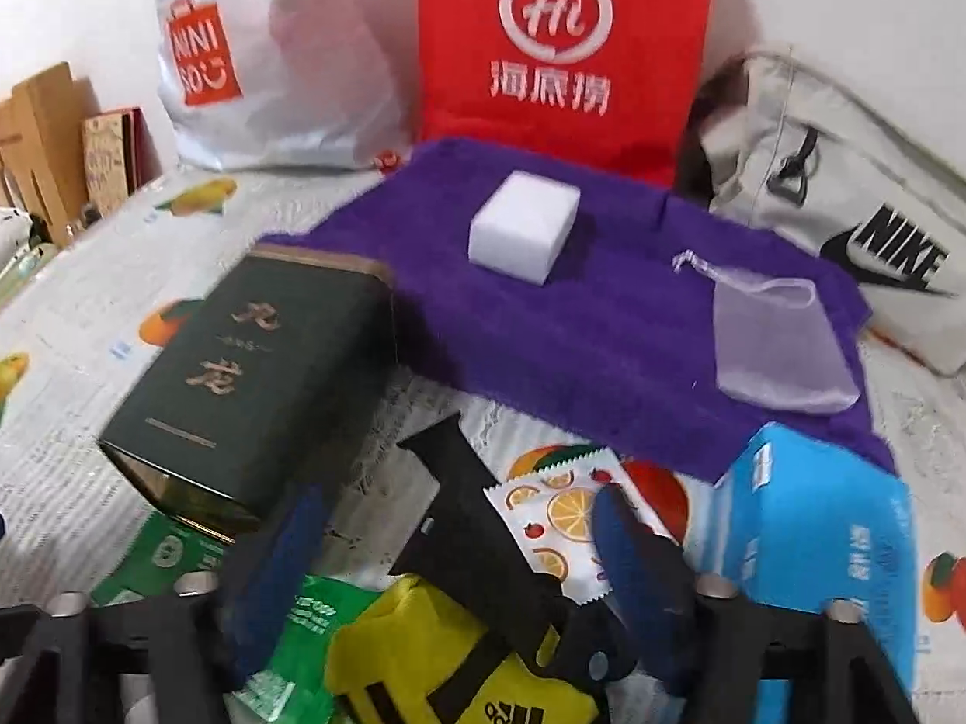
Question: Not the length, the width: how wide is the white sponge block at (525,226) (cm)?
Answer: 5.6

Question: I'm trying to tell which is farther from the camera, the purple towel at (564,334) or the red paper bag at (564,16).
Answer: red paper bag

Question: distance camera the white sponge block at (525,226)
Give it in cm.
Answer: 27.4

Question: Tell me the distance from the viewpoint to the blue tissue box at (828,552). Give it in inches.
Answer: 4.5

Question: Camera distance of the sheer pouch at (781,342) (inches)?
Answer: 9.4

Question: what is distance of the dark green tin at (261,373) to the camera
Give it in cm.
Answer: 15.5

